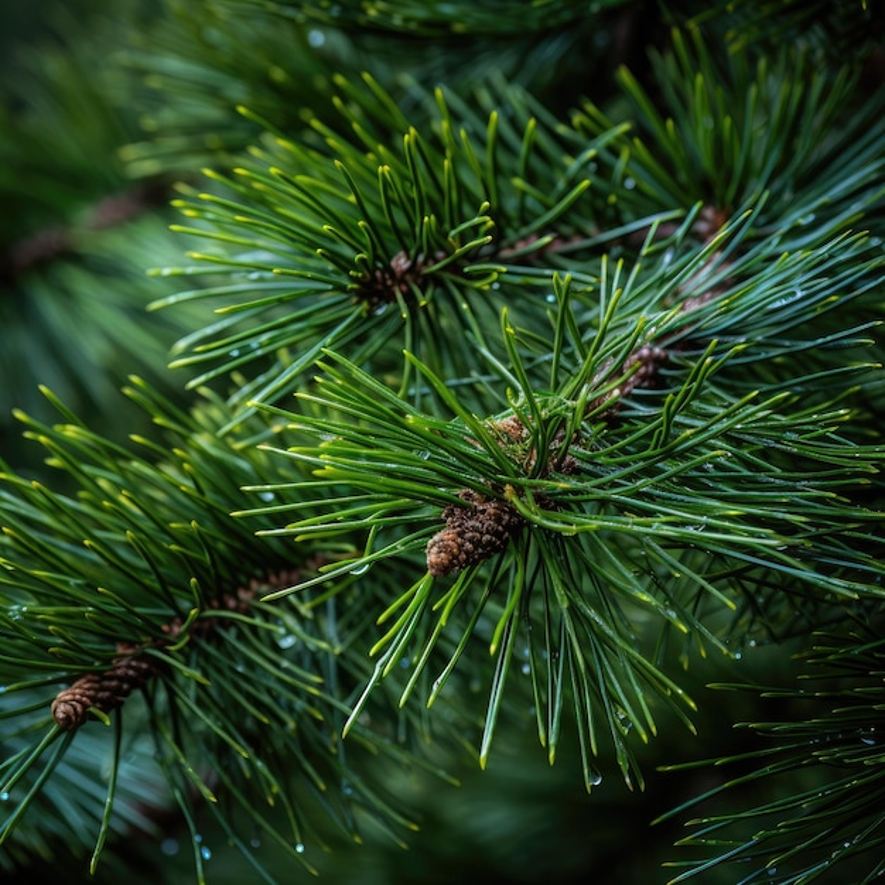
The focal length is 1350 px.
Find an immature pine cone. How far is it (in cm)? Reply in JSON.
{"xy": [102, 690], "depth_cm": 27.0}
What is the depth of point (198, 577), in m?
0.284
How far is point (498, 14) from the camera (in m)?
0.333
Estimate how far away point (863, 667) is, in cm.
26.4
